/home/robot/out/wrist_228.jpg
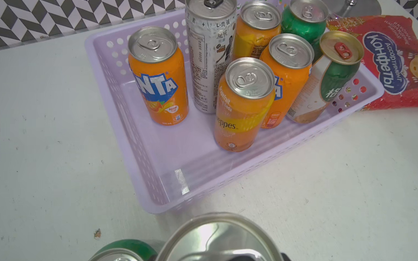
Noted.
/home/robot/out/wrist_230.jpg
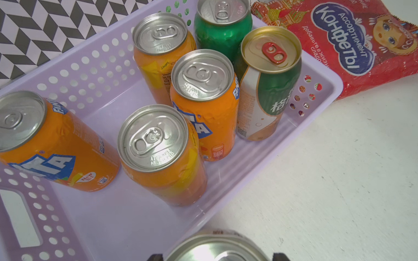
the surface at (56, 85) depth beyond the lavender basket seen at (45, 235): 71 mm
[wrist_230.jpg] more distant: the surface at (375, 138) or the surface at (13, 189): the surface at (375, 138)
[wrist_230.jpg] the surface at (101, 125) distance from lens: 288 mm
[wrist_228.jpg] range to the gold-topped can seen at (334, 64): 234 mm
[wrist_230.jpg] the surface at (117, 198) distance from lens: 235 mm
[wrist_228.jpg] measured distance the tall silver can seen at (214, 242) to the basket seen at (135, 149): 167 mm
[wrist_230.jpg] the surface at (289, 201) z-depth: 224 mm
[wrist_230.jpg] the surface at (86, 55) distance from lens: 249 mm
